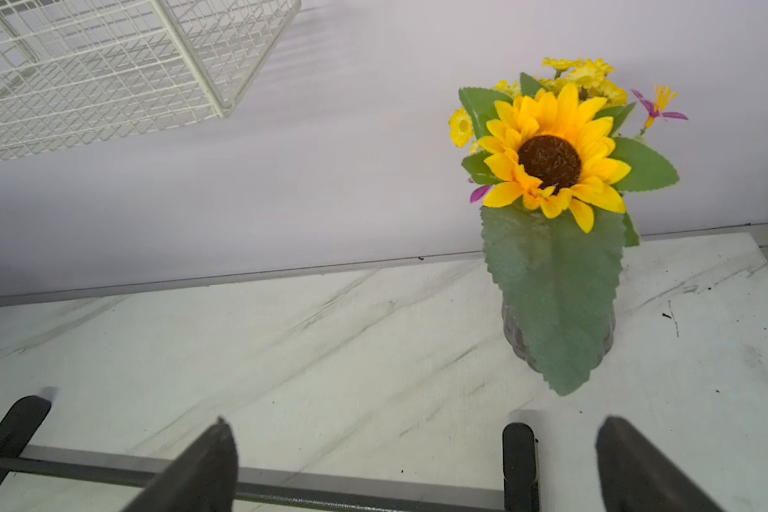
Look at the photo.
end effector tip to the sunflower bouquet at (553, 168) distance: 17.3 cm
